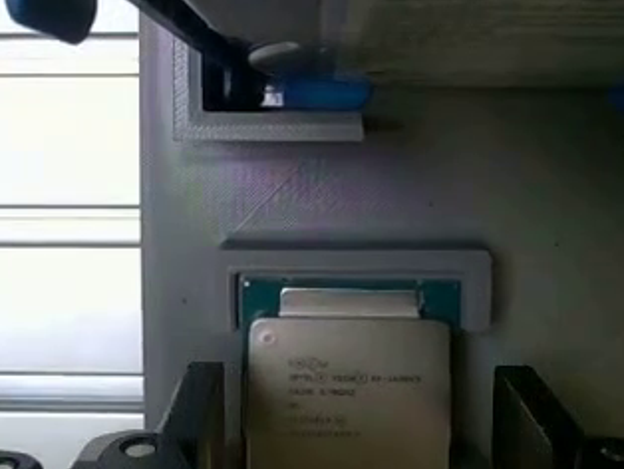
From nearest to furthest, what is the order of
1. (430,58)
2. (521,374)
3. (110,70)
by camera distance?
(430,58) < (521,374) < (110,70)

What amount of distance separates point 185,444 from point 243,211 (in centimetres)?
6.4

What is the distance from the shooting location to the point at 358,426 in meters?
0.16

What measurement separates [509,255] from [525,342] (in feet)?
0.07

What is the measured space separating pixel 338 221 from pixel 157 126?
0.04 m

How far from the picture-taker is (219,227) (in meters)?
0.17

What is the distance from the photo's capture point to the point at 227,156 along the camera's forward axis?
169 millimetres

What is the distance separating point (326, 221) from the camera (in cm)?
17.0

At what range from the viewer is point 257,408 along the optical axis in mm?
163

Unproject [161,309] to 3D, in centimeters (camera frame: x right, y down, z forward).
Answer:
(-3.3, 1.6, 17.4)

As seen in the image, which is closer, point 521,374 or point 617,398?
point 521,374

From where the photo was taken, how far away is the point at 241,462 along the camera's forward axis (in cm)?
16.9

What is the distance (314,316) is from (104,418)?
0.196ft

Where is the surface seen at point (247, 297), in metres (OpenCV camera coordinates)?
(-0.013, 0.013, 0.164)

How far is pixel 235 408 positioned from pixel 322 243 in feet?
0.13

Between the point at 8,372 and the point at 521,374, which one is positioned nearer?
the point at 521,374

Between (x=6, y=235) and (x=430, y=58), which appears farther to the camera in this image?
(x=6, y=235)

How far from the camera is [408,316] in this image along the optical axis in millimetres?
162

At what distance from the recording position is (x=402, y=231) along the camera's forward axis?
0.17 meters

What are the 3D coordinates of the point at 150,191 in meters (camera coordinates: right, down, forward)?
(-0.035, -0.009, 0.170)

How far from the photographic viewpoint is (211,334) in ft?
0.57

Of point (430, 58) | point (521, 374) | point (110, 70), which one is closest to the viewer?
point (430, 58)

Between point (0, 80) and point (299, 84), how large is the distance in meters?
0.07
